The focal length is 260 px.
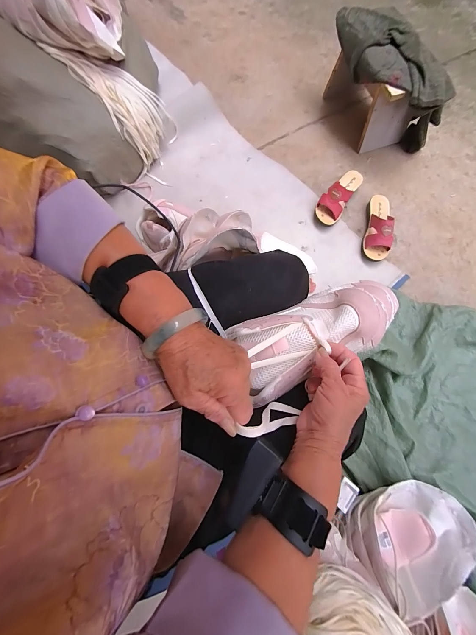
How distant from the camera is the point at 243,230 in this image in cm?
39.9

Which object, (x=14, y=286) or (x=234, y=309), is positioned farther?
(x=234, y=309)

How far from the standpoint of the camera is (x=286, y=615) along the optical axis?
0.206 m

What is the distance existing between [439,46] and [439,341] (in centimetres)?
126.7

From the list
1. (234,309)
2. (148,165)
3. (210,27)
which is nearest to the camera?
(234,309)

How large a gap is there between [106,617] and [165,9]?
1.729 meters

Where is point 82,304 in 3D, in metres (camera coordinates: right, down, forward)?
(-0.134, -0.015, 0.234)

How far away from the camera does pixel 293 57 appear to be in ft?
3.037

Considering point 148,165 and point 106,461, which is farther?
point 148,165

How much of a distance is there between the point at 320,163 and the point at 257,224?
1.073 feet

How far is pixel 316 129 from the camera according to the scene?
86.9 centimetres

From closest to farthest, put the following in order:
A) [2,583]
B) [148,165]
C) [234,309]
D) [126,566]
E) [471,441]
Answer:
[2,583] → [126,566] → [234,309] → [471,441] → [148,165]

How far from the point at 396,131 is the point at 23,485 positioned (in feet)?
3.863

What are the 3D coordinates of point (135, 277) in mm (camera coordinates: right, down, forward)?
(-88, -38, 229)

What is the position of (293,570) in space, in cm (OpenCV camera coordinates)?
(4.4, 18.9, 21.8)

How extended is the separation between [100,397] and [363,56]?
3.349ft

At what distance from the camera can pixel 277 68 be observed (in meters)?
0.920

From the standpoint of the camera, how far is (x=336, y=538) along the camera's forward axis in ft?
1.908

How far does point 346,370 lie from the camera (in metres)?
0.306

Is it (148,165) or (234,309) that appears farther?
(148,165)

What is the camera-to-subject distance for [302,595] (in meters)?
0.214

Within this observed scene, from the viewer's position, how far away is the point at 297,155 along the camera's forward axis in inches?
33.39

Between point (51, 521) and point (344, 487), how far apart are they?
56.1cm
